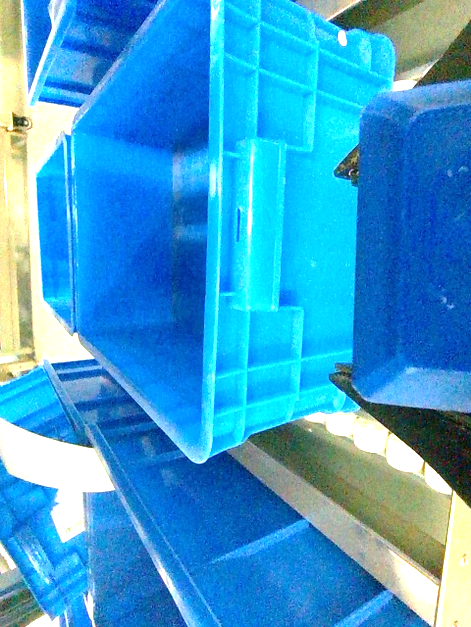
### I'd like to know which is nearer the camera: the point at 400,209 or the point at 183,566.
The point at 400,209.

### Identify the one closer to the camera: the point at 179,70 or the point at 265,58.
The point at 265,58.

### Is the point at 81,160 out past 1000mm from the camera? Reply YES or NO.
NO.

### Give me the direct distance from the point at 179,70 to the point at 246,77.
172mm.

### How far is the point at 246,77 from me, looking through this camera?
229mm.

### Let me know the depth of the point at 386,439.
351mm.

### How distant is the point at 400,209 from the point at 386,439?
336mm.

